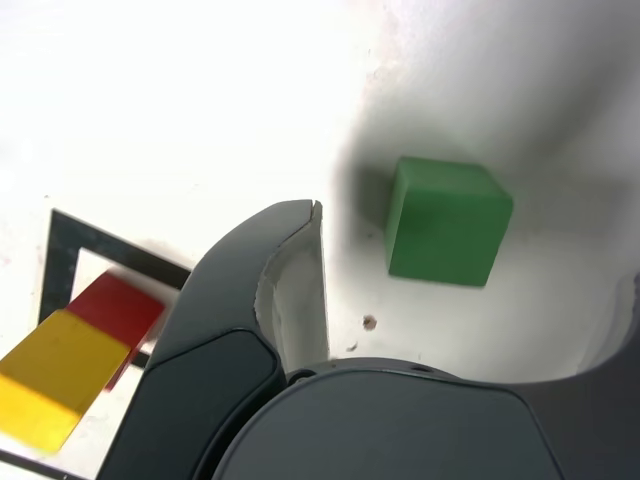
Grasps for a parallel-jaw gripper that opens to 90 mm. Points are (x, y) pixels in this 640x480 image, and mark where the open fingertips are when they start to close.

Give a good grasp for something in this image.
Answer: [[358, 178], [525, 194]]

